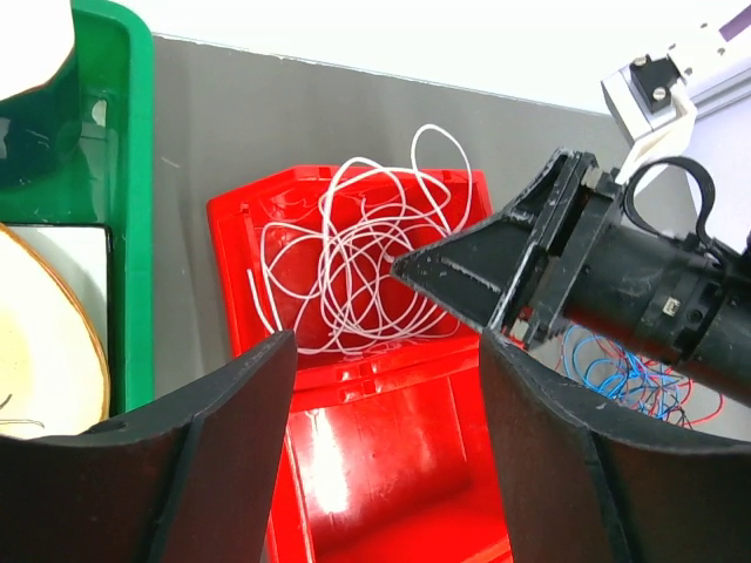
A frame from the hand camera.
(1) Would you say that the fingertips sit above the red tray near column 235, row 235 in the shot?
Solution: No
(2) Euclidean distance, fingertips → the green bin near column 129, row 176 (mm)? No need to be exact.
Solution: 161 mm
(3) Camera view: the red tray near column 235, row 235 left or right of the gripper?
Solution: Left
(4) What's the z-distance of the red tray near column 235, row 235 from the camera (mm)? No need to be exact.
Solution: 267 mm
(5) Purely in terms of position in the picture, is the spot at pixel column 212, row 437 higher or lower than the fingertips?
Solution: Lower
